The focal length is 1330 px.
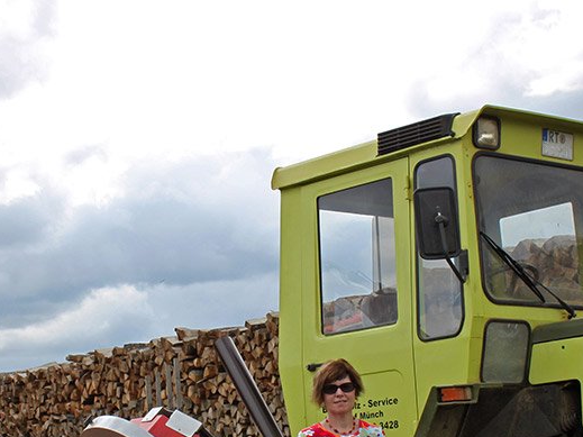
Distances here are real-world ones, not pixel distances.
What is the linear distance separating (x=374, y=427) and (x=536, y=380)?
1051mm

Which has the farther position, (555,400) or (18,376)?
(18,376)

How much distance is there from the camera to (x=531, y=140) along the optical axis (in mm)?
6666

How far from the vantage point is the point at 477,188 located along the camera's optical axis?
6346 mm

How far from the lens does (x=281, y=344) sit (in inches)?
281

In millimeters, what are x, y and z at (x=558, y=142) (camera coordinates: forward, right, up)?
(6800, 1347, 383)

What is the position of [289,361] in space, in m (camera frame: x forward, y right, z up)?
(7.01, -0.01, -0.75)

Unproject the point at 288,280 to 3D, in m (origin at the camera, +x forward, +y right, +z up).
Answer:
(7.13, -0.02, -0.33)

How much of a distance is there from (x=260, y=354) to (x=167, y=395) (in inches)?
65.3

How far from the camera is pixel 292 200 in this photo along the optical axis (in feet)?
23.7

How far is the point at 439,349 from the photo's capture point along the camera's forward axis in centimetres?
623

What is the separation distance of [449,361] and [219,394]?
6998mm

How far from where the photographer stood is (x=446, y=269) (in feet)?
20.7

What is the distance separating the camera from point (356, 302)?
6761mm

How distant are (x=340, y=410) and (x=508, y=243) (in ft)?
4.97

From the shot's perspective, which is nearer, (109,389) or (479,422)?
(479,422)

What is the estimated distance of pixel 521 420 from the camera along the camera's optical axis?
625cm

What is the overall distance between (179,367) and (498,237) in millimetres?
7570

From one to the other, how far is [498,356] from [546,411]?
0.35 meters

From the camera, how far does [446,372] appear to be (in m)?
6.19
